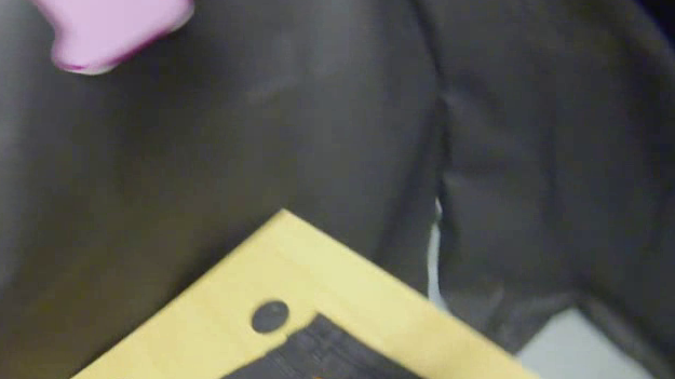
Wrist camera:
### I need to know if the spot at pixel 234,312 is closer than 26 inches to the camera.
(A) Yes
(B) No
A

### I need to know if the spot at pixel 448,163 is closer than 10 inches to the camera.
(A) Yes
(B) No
B

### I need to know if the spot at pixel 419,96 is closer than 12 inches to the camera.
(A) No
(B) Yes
A

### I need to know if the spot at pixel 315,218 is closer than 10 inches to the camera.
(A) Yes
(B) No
B

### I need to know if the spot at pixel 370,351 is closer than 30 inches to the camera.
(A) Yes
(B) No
A

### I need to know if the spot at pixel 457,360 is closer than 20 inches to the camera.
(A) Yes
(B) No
A

